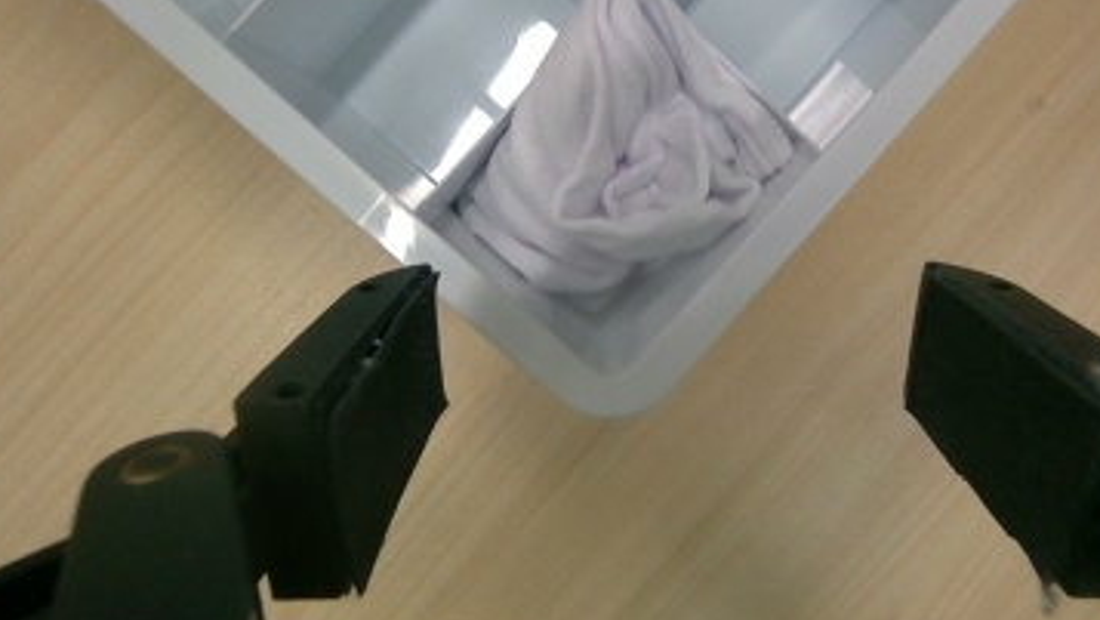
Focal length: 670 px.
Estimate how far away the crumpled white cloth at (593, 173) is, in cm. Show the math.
Physical size ≈ 7.4 cm
Endpoints: (503, 260), (720, 53)
Size in pixels = √((720 − 503)² + (260 − 53)²) = 300 px
Distance = focal length × physical size ÷ size in pixels = 670 × 7.4 ÷ 300 = 16.5 cm
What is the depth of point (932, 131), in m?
0.225
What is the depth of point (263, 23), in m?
0.156
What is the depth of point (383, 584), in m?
0.215
